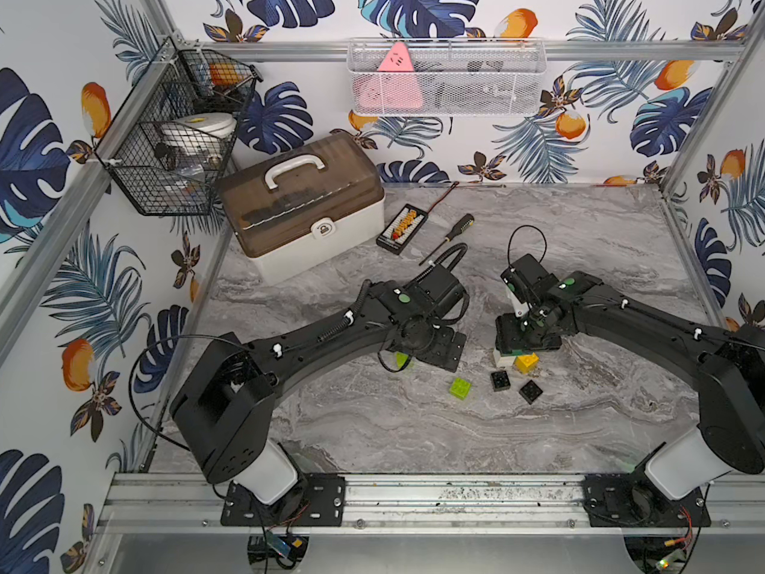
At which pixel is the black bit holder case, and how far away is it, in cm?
(402, 229), 111.3 cm
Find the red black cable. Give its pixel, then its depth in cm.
(453, 185), 123.6 cm
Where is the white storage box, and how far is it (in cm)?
(305, 207), 90.4 cm
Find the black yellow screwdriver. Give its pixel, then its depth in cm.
(468, 220), 112.5 cm
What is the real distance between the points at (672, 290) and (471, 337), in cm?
47.9
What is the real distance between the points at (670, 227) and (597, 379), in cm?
50.4
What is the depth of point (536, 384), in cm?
88.0
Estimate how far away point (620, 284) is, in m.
1.044
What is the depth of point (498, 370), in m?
0.911
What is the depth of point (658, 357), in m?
0.529
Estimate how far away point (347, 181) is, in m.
0.949
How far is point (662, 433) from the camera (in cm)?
83.9
